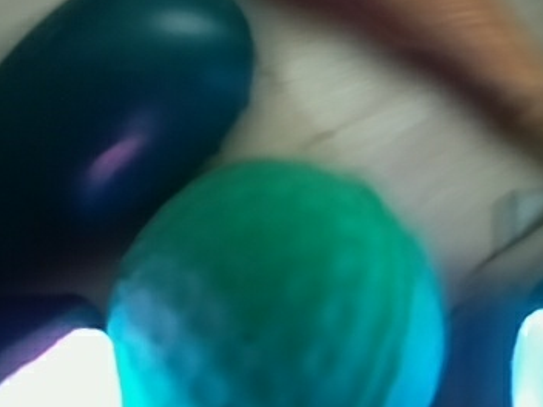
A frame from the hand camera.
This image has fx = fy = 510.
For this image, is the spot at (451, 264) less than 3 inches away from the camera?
No

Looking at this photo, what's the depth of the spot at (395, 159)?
3.8 inches

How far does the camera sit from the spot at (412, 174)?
3.9 inches

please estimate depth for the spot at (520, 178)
3.9 inches

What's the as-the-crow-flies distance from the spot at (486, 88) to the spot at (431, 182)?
0.8 inches

